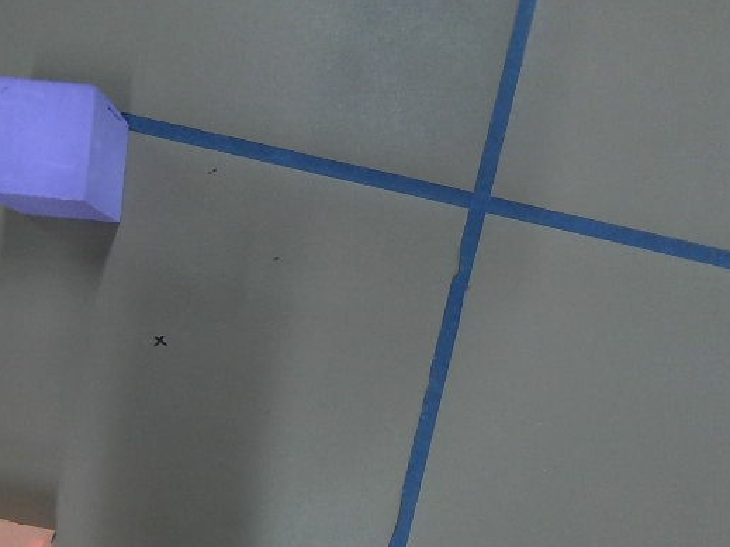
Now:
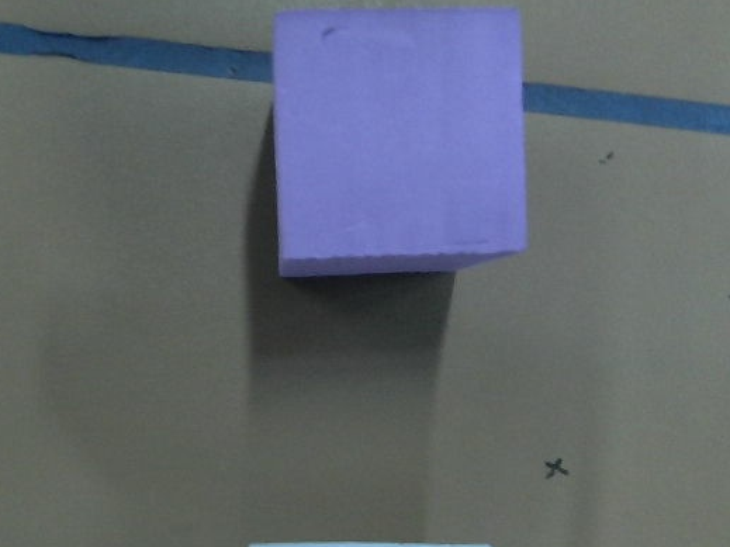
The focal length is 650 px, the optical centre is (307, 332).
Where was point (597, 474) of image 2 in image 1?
[183, 347]
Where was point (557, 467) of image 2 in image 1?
[161, 340]
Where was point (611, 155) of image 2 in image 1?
[215, 169]
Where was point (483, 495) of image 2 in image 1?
[116, 349]
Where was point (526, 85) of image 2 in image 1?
[173, 125]
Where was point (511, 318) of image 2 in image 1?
[146, 253]
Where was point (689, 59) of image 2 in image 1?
[270, 121]
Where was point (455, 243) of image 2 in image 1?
[50, 192]
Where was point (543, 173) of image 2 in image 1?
[176, 175]
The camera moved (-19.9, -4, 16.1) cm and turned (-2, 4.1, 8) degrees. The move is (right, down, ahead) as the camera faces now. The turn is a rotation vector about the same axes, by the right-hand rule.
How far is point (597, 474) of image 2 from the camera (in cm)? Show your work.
In image 1: (183, 347)
Lens distortion: small
Corrected for the turn = (183, 347) rotated by (2, -4.1, -8) degrees = (136, 345)
Disparity in x = 136 - 597 = -461 px
Pixels from centre = 136 - 307 = -171 px
Depth = (focal length * move right - pixels from centre * move ahead) / disparity = (650 * (-19.9) - (-171) * 16.1) / (-461) = (-12935 - (-2753.1)) / (-461) = -10181.9 / (-461) = 22.1 cm
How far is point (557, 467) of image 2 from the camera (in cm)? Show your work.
In image 1: (161, 340)
Lens distortion: small
Corrected for the turn = (161, 340) rotated by (2, -4.1, -8) degrees = (112, 341)
Disparity in x = 112 - 557 = -445 px
Pixels from centre = 112 - 307 = -195 px
Depth = (focal length * move right - pixels from centre * move ahead) / disparity = (650 * (-19.9) - (-195) * 16.1) / (-445) = (-12935 - (-3139.5)) / (-445) = -9795.5 / (-445) = 22.0 cm
